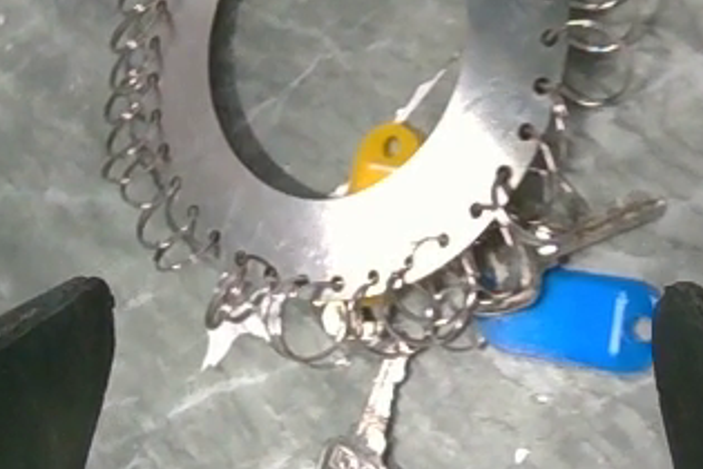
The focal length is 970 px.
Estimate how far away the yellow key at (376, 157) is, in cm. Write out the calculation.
True size ≈ 2.4 cm
Endpoints: (346, 187), (408, 126)
Size in the image = √((408 - 346)² + (187 - 126)²) = 87 px
Distance from the camera = focal length · true size / size in the image = 970 · 2.4 / 87 = 26.8 cm
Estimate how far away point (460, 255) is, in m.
0.24
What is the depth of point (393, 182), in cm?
25.0
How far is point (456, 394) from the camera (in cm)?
24.9
